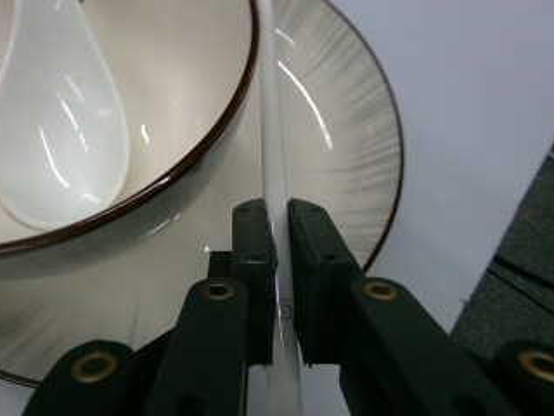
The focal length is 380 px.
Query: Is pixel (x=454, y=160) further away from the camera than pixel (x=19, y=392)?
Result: Yes.
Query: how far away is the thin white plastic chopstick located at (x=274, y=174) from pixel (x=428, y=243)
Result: 0.079 metres.
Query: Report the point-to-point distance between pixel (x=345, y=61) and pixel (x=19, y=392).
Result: 0.163 metres.
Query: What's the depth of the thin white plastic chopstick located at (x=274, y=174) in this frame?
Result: 0.116 metres.
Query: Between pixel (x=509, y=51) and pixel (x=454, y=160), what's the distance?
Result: 0.088 metres.
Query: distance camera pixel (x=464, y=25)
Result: 0.220 metres.
